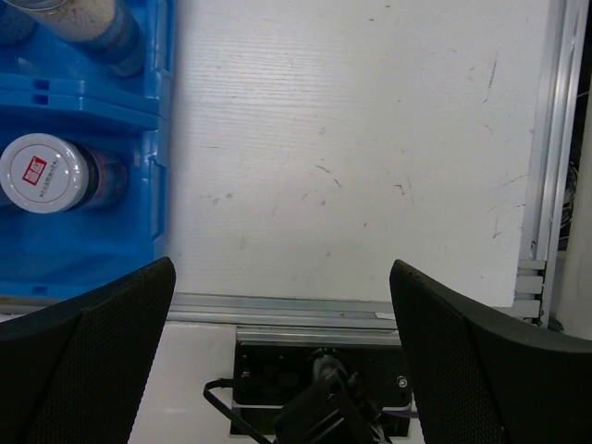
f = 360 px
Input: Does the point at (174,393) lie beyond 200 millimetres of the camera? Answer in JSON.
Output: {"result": true}
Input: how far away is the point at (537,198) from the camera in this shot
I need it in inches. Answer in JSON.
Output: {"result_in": 16.3}
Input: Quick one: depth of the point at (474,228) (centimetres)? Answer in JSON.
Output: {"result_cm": 39.9}
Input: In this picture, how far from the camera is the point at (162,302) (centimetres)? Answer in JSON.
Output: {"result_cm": 13.7}
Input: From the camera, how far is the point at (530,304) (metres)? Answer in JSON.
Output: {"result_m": 0.432}
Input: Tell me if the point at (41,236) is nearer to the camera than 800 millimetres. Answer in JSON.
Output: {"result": true}
